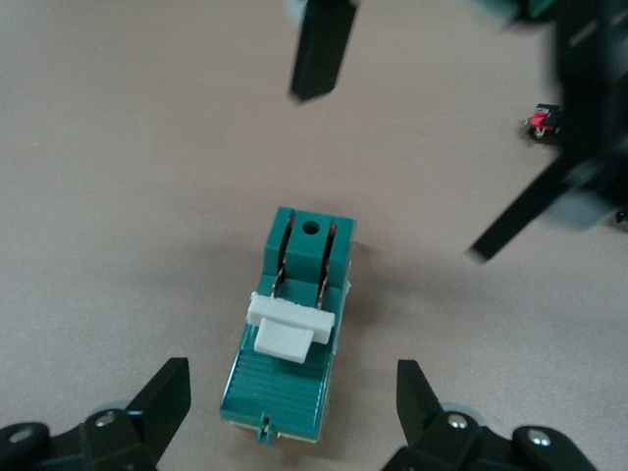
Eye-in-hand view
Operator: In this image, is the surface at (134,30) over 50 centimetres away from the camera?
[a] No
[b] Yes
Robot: a
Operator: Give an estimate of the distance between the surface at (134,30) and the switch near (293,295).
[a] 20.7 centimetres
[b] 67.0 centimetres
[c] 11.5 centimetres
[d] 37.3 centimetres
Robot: d
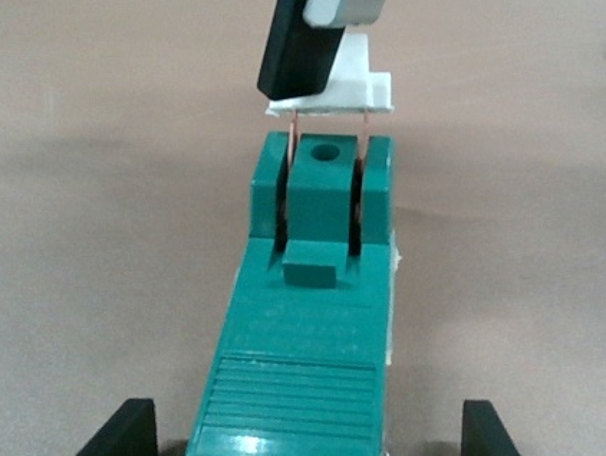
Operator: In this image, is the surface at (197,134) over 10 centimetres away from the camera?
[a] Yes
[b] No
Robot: a
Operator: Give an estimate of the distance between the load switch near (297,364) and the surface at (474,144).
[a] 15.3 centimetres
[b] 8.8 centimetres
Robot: a
